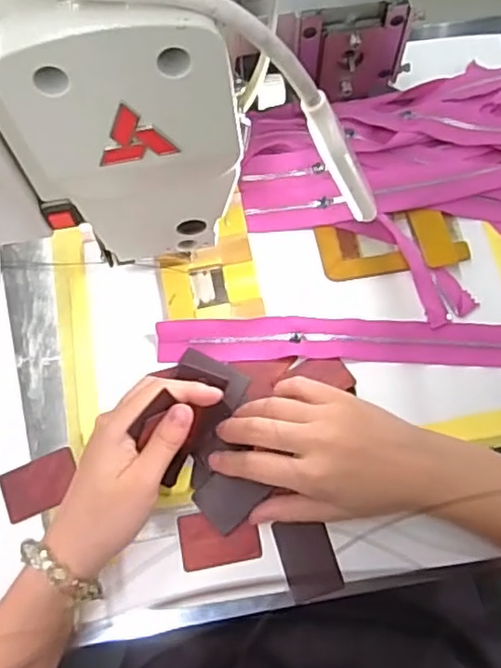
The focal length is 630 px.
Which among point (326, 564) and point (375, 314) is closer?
point (326, 564)

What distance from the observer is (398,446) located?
0.39 metres

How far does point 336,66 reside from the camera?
483mm

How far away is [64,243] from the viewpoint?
0.49 m

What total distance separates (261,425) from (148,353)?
0.12m

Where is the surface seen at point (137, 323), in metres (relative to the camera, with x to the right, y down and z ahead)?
(-0.086, -0.008, 0.472)

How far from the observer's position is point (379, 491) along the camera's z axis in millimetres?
384

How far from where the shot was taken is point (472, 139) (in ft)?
1.68

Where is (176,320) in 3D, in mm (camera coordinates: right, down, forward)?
(-55, -10, 459)

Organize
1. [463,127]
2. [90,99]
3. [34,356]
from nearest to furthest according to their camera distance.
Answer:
[90,99] → [34,356] → [463,127]

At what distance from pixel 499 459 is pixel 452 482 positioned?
0.04m

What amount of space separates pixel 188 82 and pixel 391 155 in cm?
26.7

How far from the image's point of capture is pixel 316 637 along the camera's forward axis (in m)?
0.53

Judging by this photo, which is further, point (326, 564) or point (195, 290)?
point (195, 290)

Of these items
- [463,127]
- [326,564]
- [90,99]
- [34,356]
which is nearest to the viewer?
[90,99]

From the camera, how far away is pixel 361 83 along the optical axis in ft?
1.64

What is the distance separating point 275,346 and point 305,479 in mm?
112

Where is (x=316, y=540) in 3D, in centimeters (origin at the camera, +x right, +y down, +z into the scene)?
(4.4, 13.6, 41.7)

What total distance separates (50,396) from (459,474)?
285mm

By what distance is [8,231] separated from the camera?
1.153ft

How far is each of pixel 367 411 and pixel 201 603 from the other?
164mm

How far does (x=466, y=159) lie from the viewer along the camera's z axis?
51.0 centimetres

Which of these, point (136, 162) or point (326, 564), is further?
point (326, 564)
